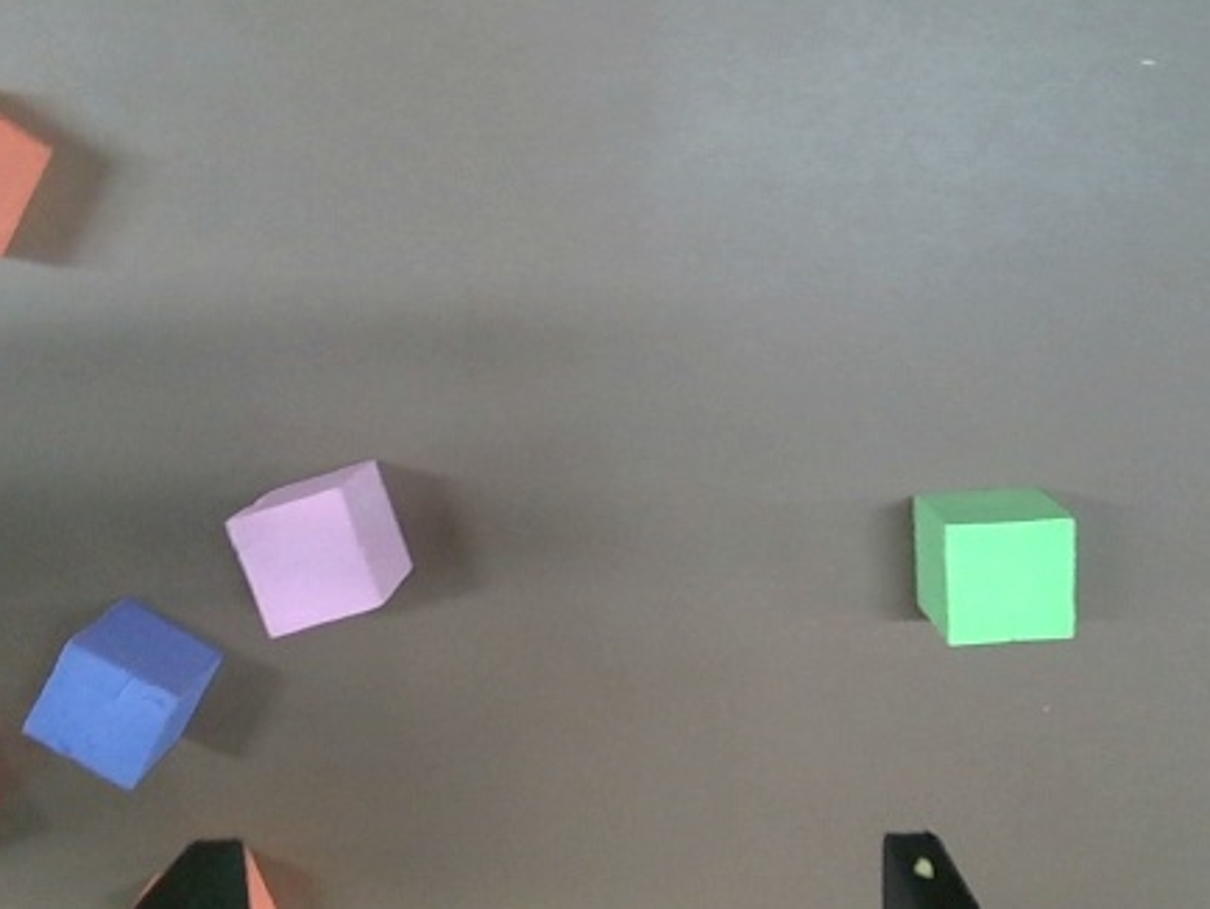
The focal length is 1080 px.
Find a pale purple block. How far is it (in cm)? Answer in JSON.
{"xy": [319, 545], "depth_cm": 50.6}
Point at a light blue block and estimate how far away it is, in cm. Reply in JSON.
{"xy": [126, 684], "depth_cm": 52.8}
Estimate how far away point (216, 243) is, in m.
0.536
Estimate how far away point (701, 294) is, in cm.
53.0
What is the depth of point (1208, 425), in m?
0.533
